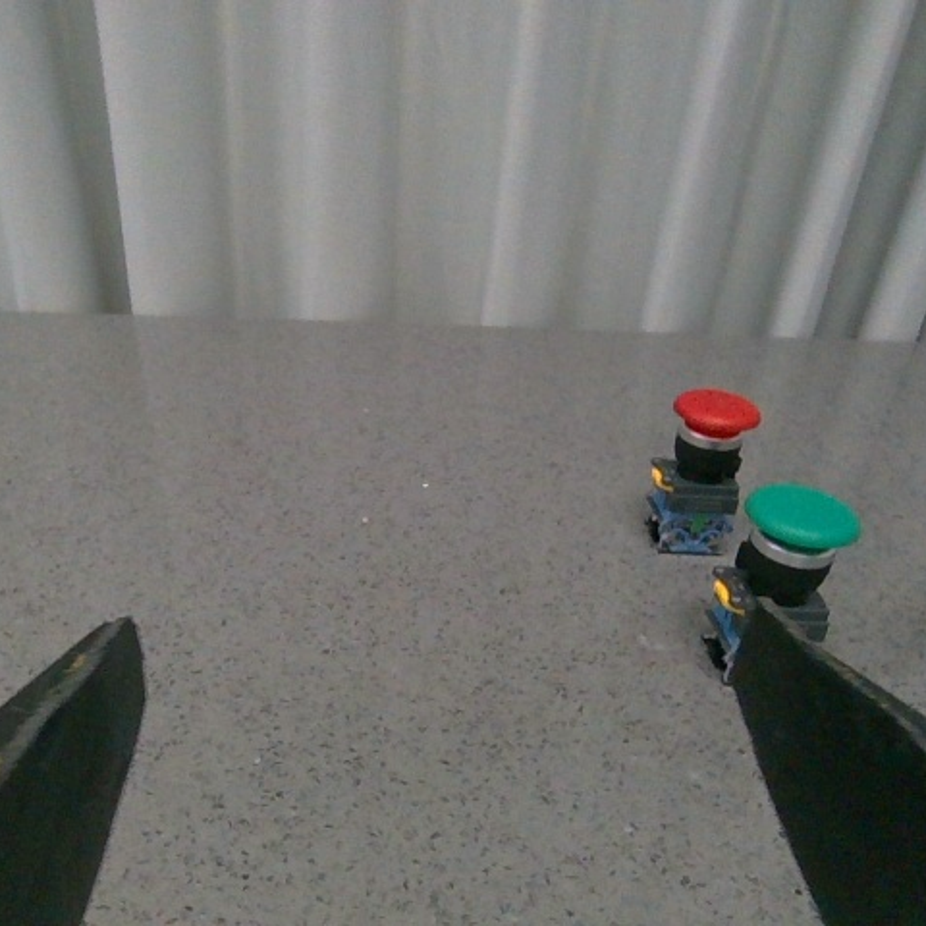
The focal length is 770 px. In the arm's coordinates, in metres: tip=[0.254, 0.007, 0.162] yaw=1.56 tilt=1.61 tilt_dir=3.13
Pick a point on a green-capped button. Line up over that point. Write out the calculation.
Green-capped button: at (789, 548)
Spot straight below the gripper: below the picture
Offset right in the picture ≈ 0.148 m
Offset up in the picture ≈ 0.151 m
Picture right, in the arm's axes = (cos(yaw), sin(yaw)) = (cos(1.56), sin(1.56)) = (0.011, 1.000)
Picture up, in the arm's axes = (-sin(yaw), cos(yaw)) = (-1.000, 0.011)
Move = offset right × picture right + offset up × picture up = 0.148 × (0.011, 1.000) + 0.151 × (-1.000, 0.011) = (-0.149, 0.150) m
New position = tip + move = (0.254, 0.007) + (-0.149, 0.150) = (0.105, 0.157) m
Distance to move = √((-0.149)² + 0.150²) = 0.211 m
Lined up before the move (within 0.02 m)? 0.211 ≥ 0.02, so no
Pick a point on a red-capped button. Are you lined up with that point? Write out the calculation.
Red-capped button: at (707, 465)
Spot straight below the gripper: below the picture
Offset right in the picture ≈ 0.157 m
Offset up in the picture ≈ 0.242 m
Picture right, in the arm's axes = (cos(yaw), sin(yaw)) = (cos(1.56), sin(1.56)) = (0.011, 1.000)
Picture up, in the arm's axes = (-sin(yaw), cos(yaw)) = (-1.000, 0.011)
Move = offset right × picture right + offset up × picture up = 0.157 × (0.011, 1.000) + 0.242 × (-1.000, 0.011) = (-0.240, 0.160) m
New position = tip + move = (0.254, 0.007) + (-0.240, 0.160) = (0.014, 0.167) m
Distance to move = √((-0.240)² + 0.160²) = 0.288 m
Lined up (within 0.02 m)? 0.288 ≥ 0.02, so no
